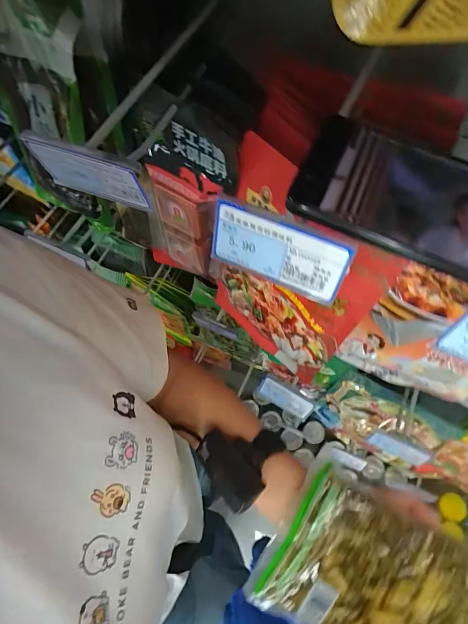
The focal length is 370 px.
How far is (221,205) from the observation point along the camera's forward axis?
0.207 m

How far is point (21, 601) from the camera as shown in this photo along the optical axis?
0.580ft

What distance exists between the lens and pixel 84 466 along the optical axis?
0.219m

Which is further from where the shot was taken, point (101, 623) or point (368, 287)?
point (368, 287)

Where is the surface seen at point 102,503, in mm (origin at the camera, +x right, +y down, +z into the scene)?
(-81, 118, 226)

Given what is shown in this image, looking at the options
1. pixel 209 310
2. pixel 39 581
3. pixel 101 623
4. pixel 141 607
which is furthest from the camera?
pixel 209 310

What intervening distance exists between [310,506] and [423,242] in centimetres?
24.0

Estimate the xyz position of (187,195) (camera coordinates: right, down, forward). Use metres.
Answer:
(-0.047, -0.118, 0.369)

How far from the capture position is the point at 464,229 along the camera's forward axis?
7.84 inches

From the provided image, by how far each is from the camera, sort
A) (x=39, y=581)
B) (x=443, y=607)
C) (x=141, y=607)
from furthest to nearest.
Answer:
(x=443, y=607) > (x=141, y=607) > (x=39, y=581)

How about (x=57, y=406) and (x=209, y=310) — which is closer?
(x=57, y=406)

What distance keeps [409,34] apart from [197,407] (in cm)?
34.4

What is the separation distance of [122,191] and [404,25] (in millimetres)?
192

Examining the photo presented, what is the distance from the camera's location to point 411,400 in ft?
1.856

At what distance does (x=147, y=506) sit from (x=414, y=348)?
258 millimetres

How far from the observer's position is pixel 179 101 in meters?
0.310

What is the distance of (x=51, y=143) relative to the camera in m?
0.226

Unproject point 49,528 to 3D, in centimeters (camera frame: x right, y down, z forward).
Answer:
(-9.9, 11.6, 19.6)

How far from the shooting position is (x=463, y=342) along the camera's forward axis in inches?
8.05

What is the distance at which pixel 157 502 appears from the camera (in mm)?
268

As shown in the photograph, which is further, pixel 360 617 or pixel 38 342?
pixel 360 617

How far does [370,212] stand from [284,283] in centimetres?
6.1

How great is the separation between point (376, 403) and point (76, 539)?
53.1 centimetres
